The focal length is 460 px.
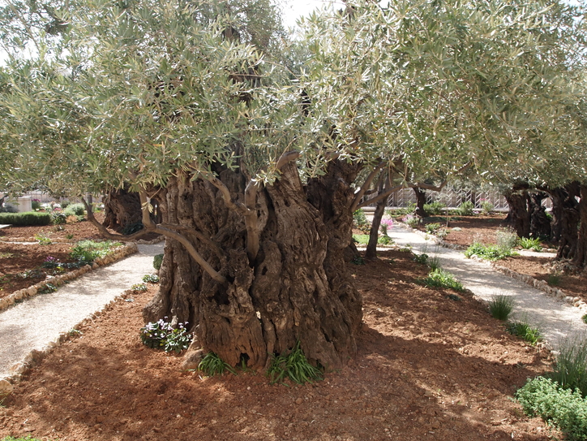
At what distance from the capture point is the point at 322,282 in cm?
494

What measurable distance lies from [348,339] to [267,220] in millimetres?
1566

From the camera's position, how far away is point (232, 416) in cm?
384

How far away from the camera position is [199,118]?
3201 millimetres

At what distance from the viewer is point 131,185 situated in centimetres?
339

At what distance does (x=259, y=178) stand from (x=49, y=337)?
398 centimetres

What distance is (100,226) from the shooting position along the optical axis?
4021mm

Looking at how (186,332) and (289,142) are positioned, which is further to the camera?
(186,332)

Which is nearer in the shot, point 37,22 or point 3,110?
point 3,110

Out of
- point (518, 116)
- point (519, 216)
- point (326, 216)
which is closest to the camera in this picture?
point (518, 116)

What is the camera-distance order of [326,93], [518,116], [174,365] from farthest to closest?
[174,365], [326,93], [518,116]

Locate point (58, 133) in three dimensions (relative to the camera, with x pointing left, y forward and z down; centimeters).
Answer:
(170, 327, -63)

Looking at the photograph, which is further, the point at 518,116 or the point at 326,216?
the point at 326,216

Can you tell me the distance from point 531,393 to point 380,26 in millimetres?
3392

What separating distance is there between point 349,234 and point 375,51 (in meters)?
3.92

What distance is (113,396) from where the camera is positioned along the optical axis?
417cm

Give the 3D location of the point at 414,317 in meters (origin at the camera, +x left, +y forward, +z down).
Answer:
(-1.74, 6.56, 1.38)

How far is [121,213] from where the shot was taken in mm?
16436

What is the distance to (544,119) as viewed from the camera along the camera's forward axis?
125 inches

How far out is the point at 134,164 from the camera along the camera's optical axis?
309 cm

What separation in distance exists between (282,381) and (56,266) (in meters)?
7.10

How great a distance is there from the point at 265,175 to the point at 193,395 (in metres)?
2.18

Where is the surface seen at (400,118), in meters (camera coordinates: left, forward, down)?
(-0.75, 3.21, -0.72)
